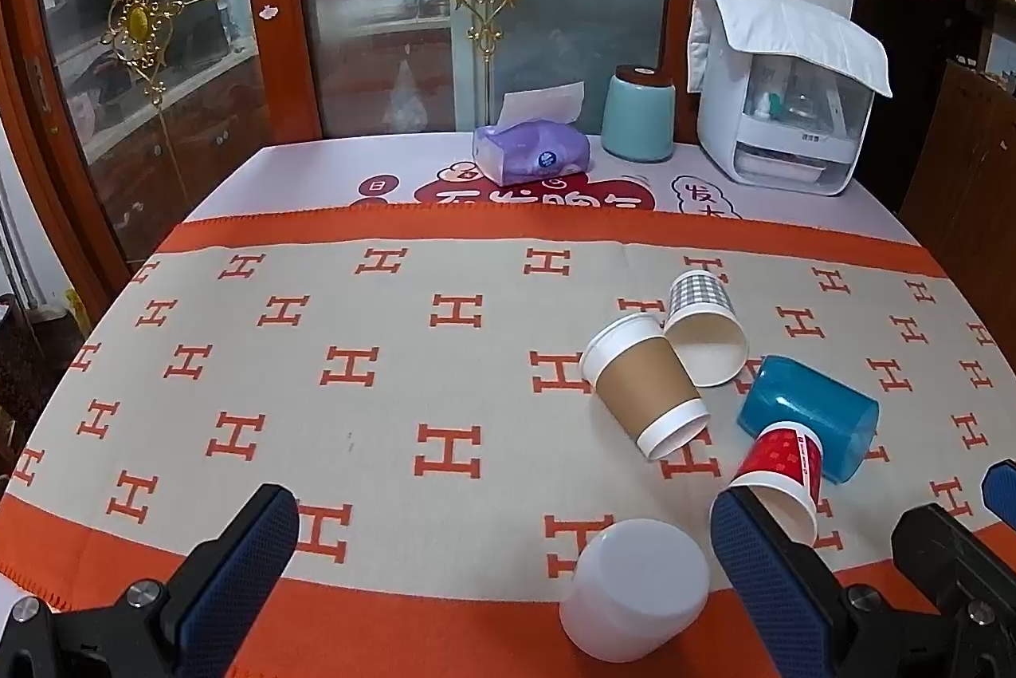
Going from the H-patterned cloth @ x=383, y=362 to the white cup @ x=641, y=578 in camera left/right, up/down and forward/back terms: 15.7 centimetres right, 8.9 centimetres down and 21.3 centimetres back.
In this photo, the way the H-patterned cloth @ x=383, y=362 must go, left or right, to reach the brown sleeved paper cup @ x=631, y=366 is right.
the depth move for the purple tissue pack to reach the brown sleeved paper cup @ x=631, y=366, relative to the camera, is closer
The H-patterned cloth @ x=383, y=362 is the target; the vertical direction the purple tissue pack needs to travel in the image is down.
The white cup @ x=641, y=578 is the target; the vertical direction the brown sleeved paper cup @ x=631, y=366 needs to travel in the image is down.
